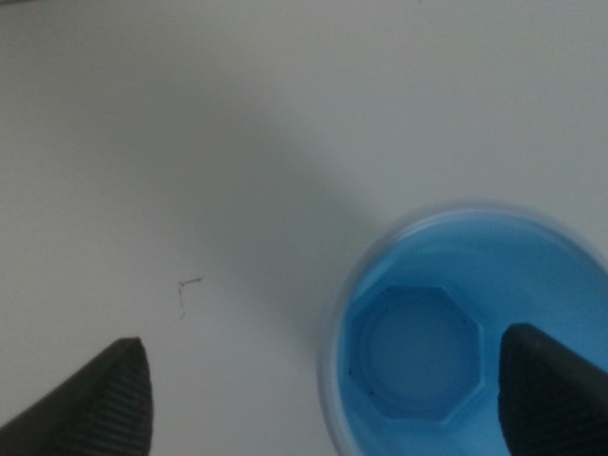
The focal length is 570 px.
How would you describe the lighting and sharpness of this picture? The picture is rather dim and soft, with slight blur.
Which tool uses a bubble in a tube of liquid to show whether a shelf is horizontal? A spirit level
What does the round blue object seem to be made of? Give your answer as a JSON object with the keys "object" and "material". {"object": "round blue object", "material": "plastic"}
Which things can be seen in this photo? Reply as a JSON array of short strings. ["round blue object with an octagon shape inside", "pale flat surface", "small dark mark on the surface", "two dark gripper fingertips"]
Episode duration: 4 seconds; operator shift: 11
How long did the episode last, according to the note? 4 seconds
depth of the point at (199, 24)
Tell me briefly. I'd estimate 22.1 cm.
